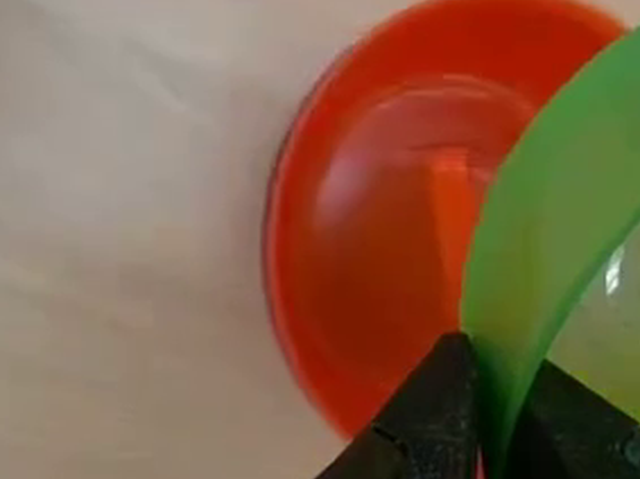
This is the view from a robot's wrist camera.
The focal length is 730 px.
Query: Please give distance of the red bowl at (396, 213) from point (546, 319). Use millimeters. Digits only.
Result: 130
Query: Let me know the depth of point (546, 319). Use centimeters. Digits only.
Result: 8.0
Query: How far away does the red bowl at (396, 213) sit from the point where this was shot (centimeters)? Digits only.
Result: 20.9
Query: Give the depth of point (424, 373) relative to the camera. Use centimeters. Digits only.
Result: 9.0
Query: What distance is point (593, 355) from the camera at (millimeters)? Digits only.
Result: 131
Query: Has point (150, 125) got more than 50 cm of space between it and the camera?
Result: No.
